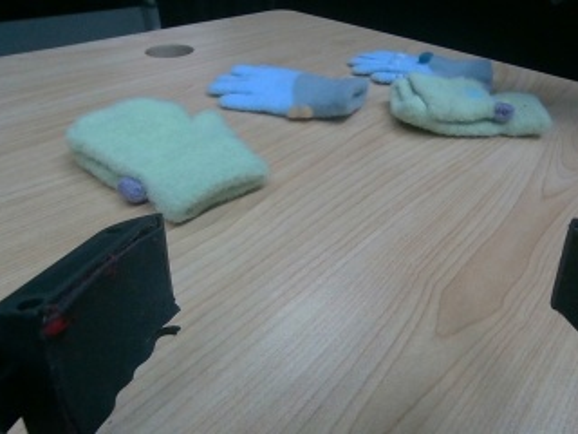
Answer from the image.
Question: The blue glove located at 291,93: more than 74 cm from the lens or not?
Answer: No

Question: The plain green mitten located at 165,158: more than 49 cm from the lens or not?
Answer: No

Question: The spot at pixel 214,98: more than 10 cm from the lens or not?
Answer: Yes

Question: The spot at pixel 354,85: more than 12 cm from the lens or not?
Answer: Yes

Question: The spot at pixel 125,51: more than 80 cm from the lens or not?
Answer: No

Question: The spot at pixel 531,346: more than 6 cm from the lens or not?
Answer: Yes

